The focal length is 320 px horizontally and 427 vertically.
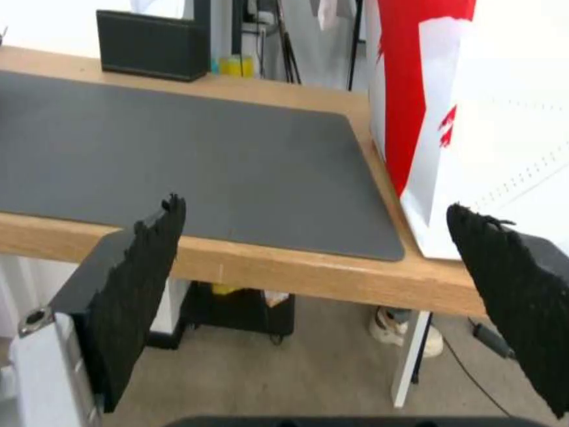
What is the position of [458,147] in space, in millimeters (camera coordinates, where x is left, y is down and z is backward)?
(-118, -34, -211)

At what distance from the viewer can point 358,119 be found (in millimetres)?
566

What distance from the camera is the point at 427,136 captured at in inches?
8.87

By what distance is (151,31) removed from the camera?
0.668m

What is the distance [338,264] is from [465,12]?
0.143m

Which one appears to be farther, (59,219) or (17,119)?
(17,119)

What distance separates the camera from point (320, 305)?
1455 millimetres

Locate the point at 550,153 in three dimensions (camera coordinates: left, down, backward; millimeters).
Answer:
(-173, -29, -200)

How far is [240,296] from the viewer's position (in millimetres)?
1359

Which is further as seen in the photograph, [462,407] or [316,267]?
[462,407]

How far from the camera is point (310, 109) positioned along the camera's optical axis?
605 millimetres

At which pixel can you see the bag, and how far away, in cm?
(500, 106), 19.9 cm

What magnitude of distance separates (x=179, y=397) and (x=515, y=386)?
1232mm

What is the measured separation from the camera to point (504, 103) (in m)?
0.198

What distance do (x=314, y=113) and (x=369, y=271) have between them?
15.02 inches

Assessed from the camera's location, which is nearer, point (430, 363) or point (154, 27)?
point (154, 27)

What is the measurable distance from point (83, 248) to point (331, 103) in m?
0.523

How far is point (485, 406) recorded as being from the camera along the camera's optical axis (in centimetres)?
110.9
